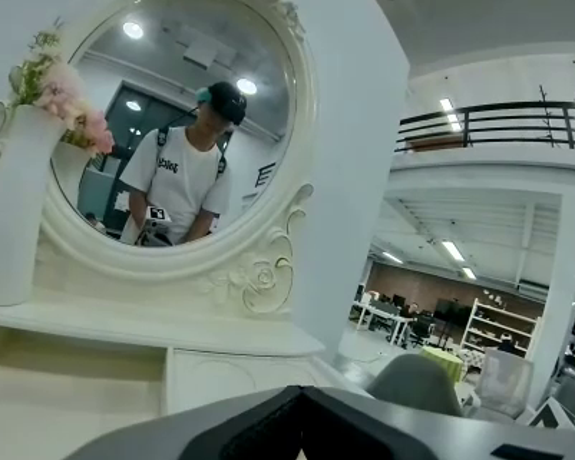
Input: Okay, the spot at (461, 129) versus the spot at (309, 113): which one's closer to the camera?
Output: the spot at (309, 113)
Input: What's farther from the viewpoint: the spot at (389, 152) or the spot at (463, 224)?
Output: the spot at (463, 224)
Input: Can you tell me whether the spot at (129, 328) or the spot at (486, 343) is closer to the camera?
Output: the spot at (129, 328)
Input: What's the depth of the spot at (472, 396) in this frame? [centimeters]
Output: 84.8 centimetres
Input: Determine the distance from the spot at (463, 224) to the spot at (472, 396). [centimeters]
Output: 293.5 centimetres
